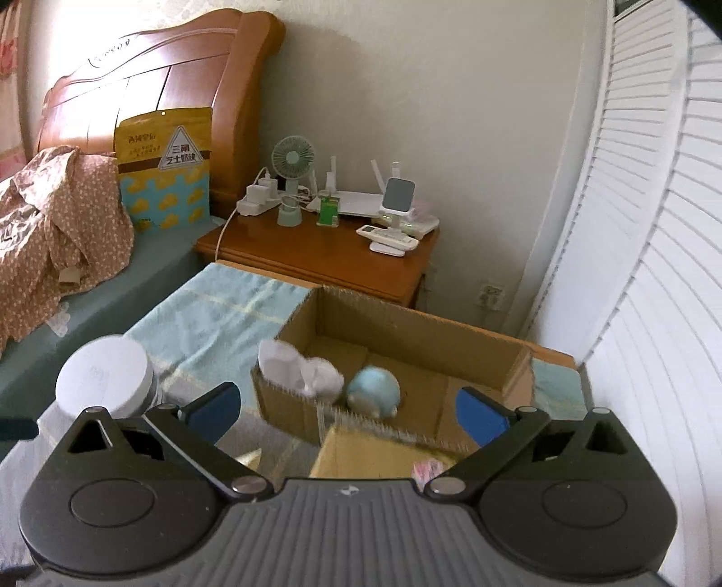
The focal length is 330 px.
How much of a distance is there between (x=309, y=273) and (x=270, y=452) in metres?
0.40

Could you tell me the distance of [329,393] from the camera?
10.46 inches

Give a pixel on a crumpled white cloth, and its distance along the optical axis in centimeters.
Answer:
(300, 368), 25.9 centimeters

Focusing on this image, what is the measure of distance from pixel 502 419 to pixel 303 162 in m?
0.74

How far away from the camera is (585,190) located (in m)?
0.62

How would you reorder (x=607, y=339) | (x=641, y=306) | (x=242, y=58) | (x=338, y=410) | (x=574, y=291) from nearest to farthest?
(x=338, y=410) → (x=641, y=306) → (x=607, y=339) → (x=574, y=291) → (x=242, y=58)

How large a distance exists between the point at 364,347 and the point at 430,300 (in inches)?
27.82

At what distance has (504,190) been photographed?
0.78 metres

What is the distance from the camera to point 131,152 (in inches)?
24.10

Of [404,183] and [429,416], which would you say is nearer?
[429,416]

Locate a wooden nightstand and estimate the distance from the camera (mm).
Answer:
(316, 253), 682 mm

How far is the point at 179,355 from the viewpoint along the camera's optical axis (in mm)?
345

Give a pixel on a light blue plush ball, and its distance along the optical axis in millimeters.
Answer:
(375, 391), 278 millimeters

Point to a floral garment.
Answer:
[54, 217]

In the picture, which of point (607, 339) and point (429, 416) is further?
point (607, 339)

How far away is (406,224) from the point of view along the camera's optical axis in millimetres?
765

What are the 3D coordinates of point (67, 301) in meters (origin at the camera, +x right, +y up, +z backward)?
(-0.585, 0.018, -0.514)

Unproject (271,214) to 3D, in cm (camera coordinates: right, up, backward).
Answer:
(-20.4, 24.7, -82.9)

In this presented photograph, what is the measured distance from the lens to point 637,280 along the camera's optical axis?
30.7 cm

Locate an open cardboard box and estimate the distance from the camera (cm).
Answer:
(406, 337), 34.4 cm

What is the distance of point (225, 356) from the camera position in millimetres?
352

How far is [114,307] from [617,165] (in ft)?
3.29
